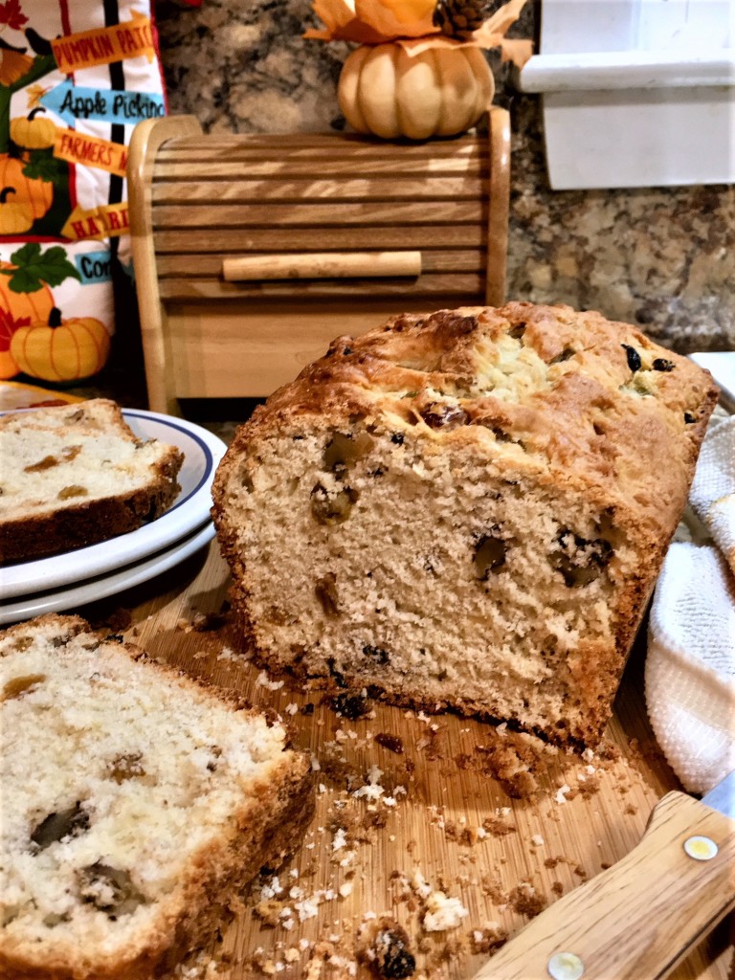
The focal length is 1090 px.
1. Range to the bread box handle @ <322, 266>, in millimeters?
Maybe 796 millimeters.
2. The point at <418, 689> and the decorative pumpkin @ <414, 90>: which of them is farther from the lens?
The decorative pumpkin @ <414, 90>, by depth.
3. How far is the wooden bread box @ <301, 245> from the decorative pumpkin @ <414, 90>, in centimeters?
13.4 centimeters or so.
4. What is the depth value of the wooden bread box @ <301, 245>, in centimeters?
Roughly 80.3 centimeters from the viewpoint.
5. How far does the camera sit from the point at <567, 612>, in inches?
The depth is 23.9 inches.
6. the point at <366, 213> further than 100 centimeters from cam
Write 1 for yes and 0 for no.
0
